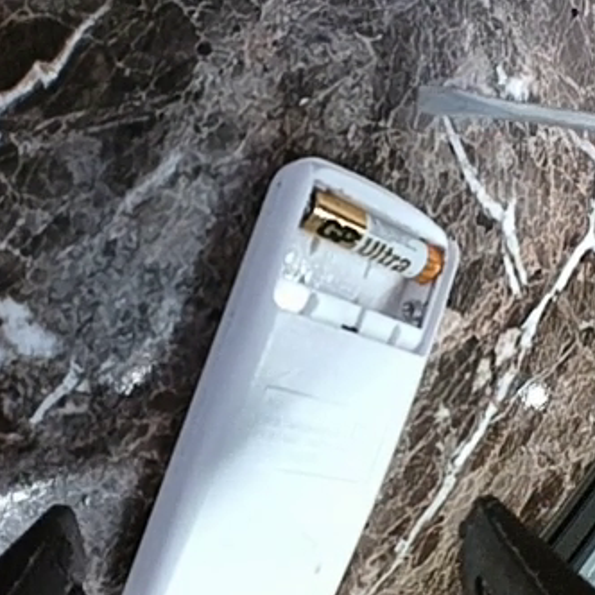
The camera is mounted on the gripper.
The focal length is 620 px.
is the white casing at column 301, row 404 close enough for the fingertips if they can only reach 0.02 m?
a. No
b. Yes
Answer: a
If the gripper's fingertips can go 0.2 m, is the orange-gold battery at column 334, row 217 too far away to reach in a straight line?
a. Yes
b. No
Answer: b
